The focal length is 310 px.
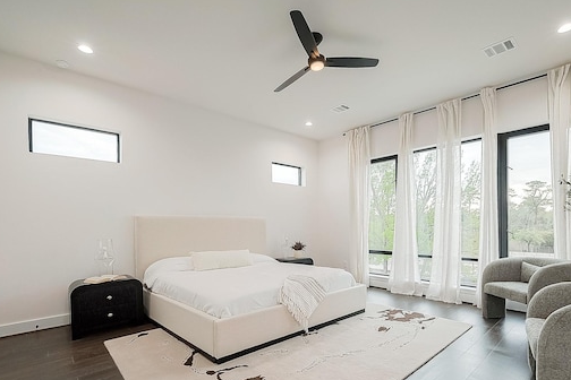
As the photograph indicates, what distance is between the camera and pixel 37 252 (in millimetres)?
3867

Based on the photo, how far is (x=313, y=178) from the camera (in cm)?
703

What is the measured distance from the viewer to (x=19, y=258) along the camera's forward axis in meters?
3.77

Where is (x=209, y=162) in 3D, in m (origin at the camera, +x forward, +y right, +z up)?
(5.43, -1.27, 0.46)

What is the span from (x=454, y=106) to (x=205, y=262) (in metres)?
4.46

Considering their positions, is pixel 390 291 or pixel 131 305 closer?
pixel 131 305

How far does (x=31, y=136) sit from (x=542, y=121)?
6.46 meters

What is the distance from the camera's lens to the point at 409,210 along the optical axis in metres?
5.24

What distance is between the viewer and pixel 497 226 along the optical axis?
4.15m

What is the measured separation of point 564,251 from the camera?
3.47 m

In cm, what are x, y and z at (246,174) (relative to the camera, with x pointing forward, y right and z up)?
(589, -70, 27)

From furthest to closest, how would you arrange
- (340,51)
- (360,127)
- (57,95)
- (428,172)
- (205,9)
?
1. (360,127)
2. (428,172)
3. (57,95)
4. (340,51)
5. (205,9)

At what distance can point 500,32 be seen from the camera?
3.03m

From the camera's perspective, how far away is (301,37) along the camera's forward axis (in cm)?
279

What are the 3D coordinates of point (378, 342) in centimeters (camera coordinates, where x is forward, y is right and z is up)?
(308, 98, -159)

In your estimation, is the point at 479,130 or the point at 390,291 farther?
the point at 390,291

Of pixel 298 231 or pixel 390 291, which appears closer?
pixel 390 291

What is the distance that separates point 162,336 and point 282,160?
13.1 ft

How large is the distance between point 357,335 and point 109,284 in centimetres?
291

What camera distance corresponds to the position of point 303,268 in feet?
14.6

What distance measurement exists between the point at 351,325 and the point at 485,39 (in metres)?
3.52

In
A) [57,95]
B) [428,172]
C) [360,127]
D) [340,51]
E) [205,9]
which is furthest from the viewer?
[360,127]

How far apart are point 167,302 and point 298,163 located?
407 cm
